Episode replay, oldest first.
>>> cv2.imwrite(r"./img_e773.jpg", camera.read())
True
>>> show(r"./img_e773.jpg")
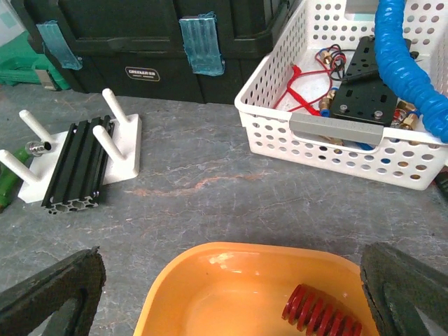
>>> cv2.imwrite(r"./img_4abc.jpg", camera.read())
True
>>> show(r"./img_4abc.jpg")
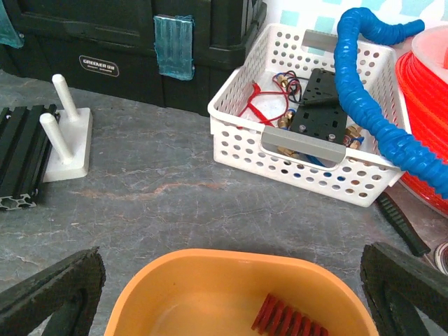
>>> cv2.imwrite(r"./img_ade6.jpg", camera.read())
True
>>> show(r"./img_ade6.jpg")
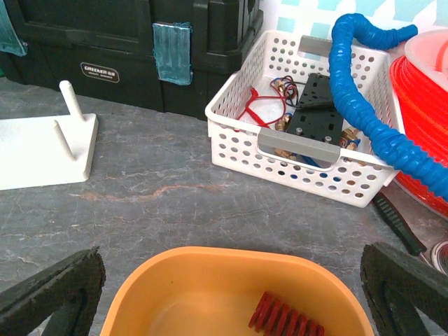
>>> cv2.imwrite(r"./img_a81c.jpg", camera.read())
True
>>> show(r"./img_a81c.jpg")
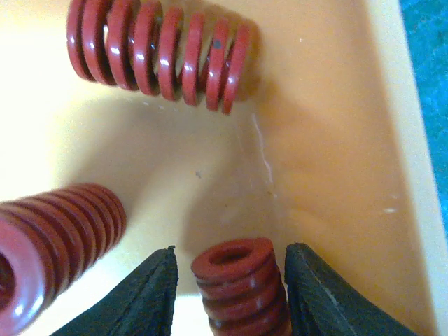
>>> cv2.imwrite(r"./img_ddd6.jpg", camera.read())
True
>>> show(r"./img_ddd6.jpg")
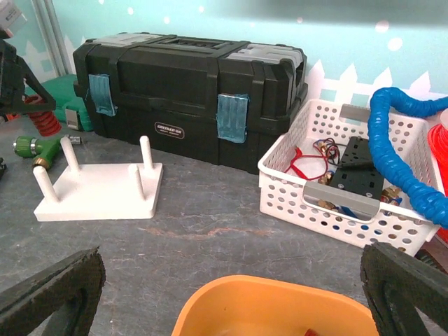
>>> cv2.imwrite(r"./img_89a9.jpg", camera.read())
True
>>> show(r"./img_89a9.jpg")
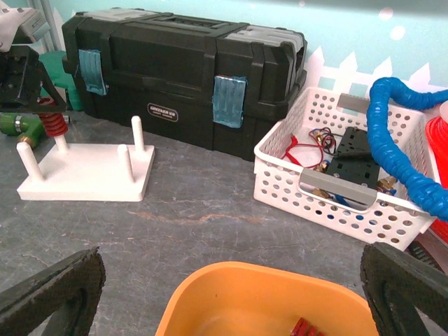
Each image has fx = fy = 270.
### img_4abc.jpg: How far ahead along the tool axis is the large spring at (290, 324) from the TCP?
0.056 m forward.

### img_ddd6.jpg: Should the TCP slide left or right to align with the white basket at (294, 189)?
Right, no doubt.

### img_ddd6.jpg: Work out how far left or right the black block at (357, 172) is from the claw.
Something like 0.200 m to the right.

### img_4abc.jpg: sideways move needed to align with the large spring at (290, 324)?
Best guess: 0.049 m to the right.

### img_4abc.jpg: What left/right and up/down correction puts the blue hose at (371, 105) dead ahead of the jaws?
0.138 m to the right and 0.009 m up, roughly.

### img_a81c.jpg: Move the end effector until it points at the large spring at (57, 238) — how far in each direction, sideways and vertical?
The offset is 0.040 m to the left and 0.028 m up.

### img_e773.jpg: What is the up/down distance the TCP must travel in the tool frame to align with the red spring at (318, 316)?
Around 0.111 m down, I think.

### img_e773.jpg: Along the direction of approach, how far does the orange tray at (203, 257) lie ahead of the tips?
Looks like 0.082 m.

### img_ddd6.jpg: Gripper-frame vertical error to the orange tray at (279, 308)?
0.140 m down in the tool frame.

